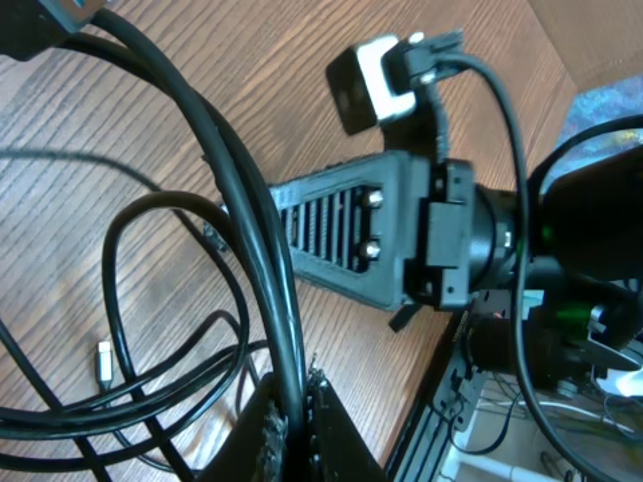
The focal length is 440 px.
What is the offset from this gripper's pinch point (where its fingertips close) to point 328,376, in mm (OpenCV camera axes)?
(12, 103, 342)

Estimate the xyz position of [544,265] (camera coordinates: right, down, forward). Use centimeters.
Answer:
(11.6, 1.3, 23.1)

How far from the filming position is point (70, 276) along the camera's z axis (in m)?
0.311

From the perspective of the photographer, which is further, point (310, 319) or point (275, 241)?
point (310, 319)

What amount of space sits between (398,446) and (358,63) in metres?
0.415

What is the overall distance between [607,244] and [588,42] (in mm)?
726

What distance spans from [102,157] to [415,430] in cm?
41.3

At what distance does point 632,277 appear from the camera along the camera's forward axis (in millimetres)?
199

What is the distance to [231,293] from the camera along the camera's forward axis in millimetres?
383

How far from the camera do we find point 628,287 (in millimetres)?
231

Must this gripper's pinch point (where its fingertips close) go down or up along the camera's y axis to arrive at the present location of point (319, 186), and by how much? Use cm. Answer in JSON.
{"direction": "up", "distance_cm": 5.6}

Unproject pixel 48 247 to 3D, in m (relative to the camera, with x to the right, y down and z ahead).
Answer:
(-0.198, 0.004, 0.305)

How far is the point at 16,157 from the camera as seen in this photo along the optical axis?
0.298 m

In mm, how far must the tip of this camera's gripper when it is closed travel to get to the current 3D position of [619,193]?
162

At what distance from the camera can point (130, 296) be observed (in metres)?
0.334

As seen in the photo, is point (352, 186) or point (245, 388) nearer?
point (352, 186)

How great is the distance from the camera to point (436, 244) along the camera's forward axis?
178 millimetres

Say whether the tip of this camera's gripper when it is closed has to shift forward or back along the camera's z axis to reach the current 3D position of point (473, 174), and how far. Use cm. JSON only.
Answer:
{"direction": "forward", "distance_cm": 9.1}

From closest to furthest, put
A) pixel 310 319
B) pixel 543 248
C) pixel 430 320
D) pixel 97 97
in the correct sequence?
pixel 543 248 → pixel 97 97 → pixel 310 319 → pixel 430 320

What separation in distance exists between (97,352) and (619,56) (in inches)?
34.64

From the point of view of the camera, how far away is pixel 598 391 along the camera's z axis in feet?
1.238

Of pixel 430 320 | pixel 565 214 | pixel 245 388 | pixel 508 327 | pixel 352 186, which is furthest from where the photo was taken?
pixel 430 320

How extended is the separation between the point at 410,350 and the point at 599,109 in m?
0.654

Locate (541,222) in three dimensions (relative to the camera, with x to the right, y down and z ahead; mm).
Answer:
(109, -9, 221)

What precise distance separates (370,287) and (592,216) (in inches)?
4.06

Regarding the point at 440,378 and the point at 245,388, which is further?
the point at 440,378

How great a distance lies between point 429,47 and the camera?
0.691 feet
